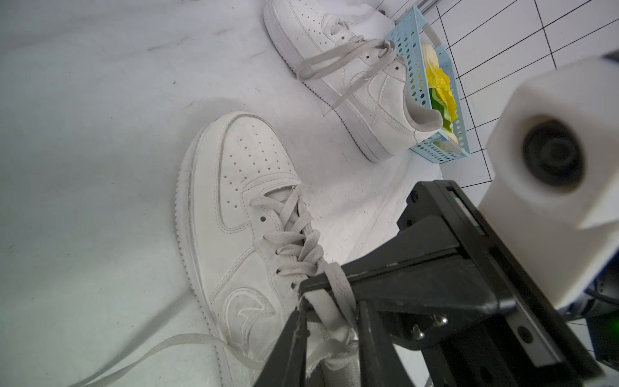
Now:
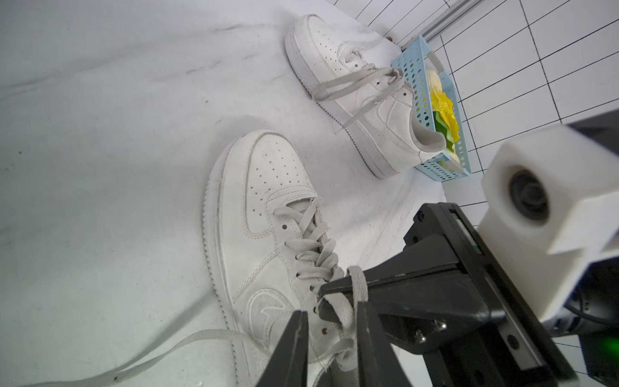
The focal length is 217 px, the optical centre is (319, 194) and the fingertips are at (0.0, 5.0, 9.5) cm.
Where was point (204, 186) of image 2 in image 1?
[175, 177]
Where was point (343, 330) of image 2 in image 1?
[327, 331]
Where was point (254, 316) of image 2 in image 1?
[231, 319]
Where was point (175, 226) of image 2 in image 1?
[143, 224]
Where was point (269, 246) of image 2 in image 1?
[246, 241]
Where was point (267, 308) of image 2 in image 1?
[245, 310]
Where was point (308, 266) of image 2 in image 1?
[290, 262]
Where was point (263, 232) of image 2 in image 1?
[239, 225]
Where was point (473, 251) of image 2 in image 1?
[475, 232]
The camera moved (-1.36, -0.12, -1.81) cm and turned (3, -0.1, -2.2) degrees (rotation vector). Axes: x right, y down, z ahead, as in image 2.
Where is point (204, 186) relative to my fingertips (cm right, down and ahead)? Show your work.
Match in image 1: (175, 177)
Lens distortion: small
Corrected for the turn = (175, 177) rotated by (-3, 0.1, 2.2) degrees = (177, 183)
Disparity in x = 177 - 204 = -27 px
Pixels from centre = 177 - 319 = -142 px
Depth = (focal length × move right - pixels from centre × move ahead) / disparity = (217 × (-1.36) - (-142) × (-1.81)) / (-27) = (-295.12 - 257.02) / (-27) = -552.14 / (-27) = 20.4 cm
Right of the camera = (x - centre x) × depth / focal length = (204 - 319) × 20.4 / 217 = -10.8 cm
Down from the camera = (y - centre y) × depth / focal length = (186 - 194) × 20.4 / 217 = -0.8 cm
Offset = (right, down, depth) - fingertips = (-10.8, -0.8, 20.4) - (0.0, 5.0, 9.5) = (-10.8, -5.8, 10.9) cm
Would the fingertips close on that exact spot? no
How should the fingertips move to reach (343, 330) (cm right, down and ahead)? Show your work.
Match in image 1: (327, 331)
Lens distortion: small
Corrected for the turn = (327, 331) rotated by (-3, 0.1, 2.2) degrees = (322, 348)
Disparity in x = 322 - 343 = -21 px
Pixels from centre = 322 - 319 = 3 px
Depth = (focal length × move right - pixels from centre × move ahead) / disparity = (217 × (-1.36) - 3 × (-1.81)) / (-21) = (-295.12 - (-5.43)) / (-21) = -289.69 / (-21) = 13.8 cm
Right of the camera ≈ 1.4 cm
Down from the camera ≈ 8.1 cm
Offset = (right, down, depth) - fingertips = (1.4, 8.1, 13.8) - (0.0, 5.0, 9.5) = (1.4, 3.1, 4.3) cm
Would the fingertips close on that exact spot? no
